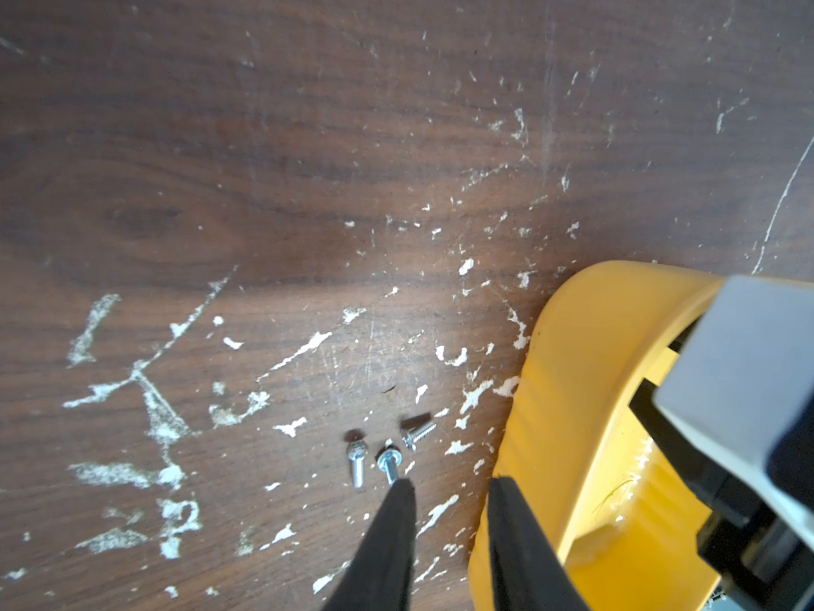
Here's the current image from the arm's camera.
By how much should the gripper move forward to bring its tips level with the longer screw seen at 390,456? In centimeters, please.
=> The longer screw seen at 390,456 is 5 centimeters ahead.
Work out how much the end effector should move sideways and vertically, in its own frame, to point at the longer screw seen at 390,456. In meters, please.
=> The gripper should go 0.03 meters to the left and 0.05 meters down.
